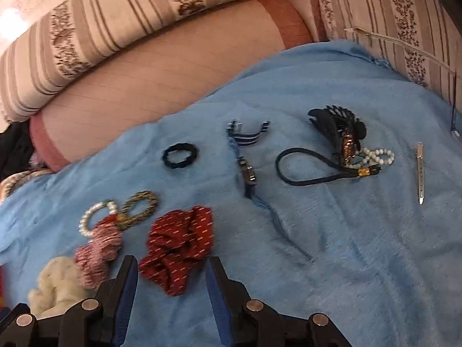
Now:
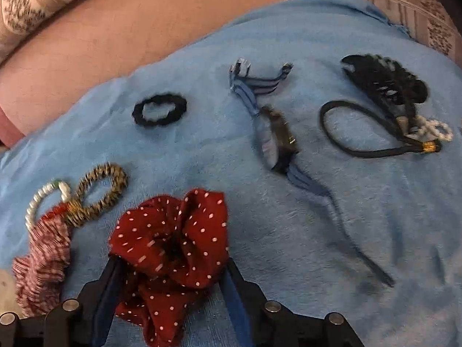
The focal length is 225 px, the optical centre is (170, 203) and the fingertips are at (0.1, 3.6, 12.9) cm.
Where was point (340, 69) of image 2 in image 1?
[308, 119]
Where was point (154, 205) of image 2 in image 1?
[174, 213]
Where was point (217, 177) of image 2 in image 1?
[212, 200]
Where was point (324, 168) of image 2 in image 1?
[274, 194]
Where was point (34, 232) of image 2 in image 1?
[93, 231]
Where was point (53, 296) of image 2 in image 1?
[107, 270]
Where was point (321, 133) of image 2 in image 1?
[276, 171]
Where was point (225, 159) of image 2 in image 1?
[219, 189]
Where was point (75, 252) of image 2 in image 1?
[124, 242]
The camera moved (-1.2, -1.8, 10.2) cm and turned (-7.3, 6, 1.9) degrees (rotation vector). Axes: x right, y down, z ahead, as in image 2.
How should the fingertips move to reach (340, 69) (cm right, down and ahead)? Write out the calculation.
Match in image 1: (308, 119)
Lens distortion: too large to triangulate
Estimated depth: about 14.3 cm
Right of the camera: about 16.7 cm
Down from the camera: about -13.1 cm
From the fingertips = (right, down, depth) - fingertips = (16.7, -13.1, 14.3) - (0.1, 3.6, 12.9) = (16.6, -16.7, 1.4) cm
Is that point where the fingertips would close? no
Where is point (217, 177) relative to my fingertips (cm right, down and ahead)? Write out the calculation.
Match in image 1: (212, 200)
Lens distortion: small
With the camera's turn undone = (212, 200) rotated by (7.3, -6, -1.9) degrees = (188, 170)
Shift in x = 188 - 217 = -29 px
Pixels from centre = 188 - 170 = 18 px
Depth = (focal length * move right - pixels from centre * move ahead) / shift = (225 * (-1.2) - 18 * 10.2) / (-29) = (-270 - 183.6) / (-29) = -453.6 / (-29) = 15.6 cm
Right of the camera = (x - centre x) * depth / focal length = (217 - 170) * 15.6 / 225 = 3.3 cm
Down from the camera = (y - centre y) * depth / focal length = (177 - 203) * 15.6 / 225 = -1.8 cm
From the fingertips = (right, down, depth) - fingertips = (3.3, -1.8, 15.6) - (0.1, 3.6, 12.9) = (3.2, -5.4, 2.7) cm
Is that point where the fingertips would close? no
